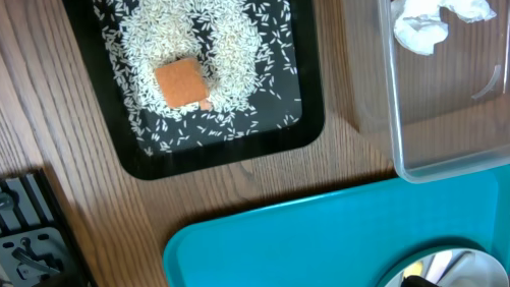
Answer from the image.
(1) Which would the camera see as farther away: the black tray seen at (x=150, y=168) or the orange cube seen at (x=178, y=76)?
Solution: The more distant is the black tray.
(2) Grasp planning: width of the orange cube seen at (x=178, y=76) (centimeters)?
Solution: Maybe 3.7 centimeters.
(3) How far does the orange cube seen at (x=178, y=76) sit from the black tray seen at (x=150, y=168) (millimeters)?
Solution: About 96 millimeters, straight-line.
